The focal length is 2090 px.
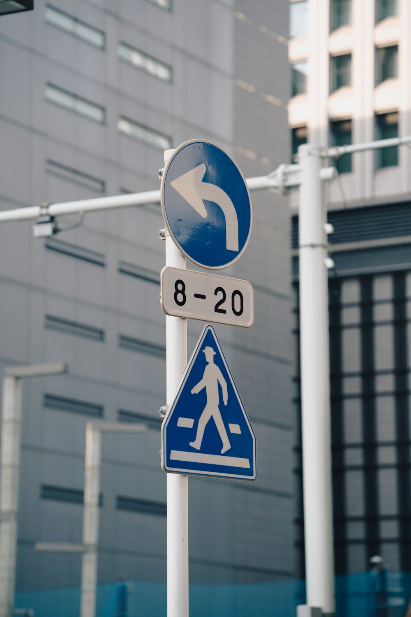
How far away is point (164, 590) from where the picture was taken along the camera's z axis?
49105 mm

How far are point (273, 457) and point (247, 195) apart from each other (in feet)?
215

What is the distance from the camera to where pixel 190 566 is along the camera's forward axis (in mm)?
67433

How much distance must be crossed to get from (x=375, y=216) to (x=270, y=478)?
11.9 metres

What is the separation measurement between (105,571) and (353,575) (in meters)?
18.7

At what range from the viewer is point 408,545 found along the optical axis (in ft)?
246

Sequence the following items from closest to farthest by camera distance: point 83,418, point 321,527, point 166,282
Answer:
point 166,282 → point 321,527 → point 83,418

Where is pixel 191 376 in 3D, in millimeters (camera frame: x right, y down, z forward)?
(-58, 284, 8763)

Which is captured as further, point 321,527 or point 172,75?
point 172,75

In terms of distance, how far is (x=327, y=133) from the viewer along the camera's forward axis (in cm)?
7943

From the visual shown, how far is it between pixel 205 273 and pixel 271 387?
221 feet

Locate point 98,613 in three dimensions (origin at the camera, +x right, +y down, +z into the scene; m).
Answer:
(-2.60, 7.40, 50.74)

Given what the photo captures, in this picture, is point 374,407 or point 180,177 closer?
point 180,177

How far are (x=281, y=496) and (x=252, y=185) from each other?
5453 centimetres

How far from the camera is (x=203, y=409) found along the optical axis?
345 inches

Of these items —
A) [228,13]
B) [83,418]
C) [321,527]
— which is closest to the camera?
[321,527]

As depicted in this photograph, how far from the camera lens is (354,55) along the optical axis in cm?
7848

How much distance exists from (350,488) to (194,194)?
228 ft

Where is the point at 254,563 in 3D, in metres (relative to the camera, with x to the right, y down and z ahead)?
(1.69, 8.82, 72.31)

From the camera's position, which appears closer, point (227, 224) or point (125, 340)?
point (227, 224)

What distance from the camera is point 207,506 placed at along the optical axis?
6850 cm

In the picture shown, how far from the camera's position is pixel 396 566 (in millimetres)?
74860

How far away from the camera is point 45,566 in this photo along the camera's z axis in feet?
192
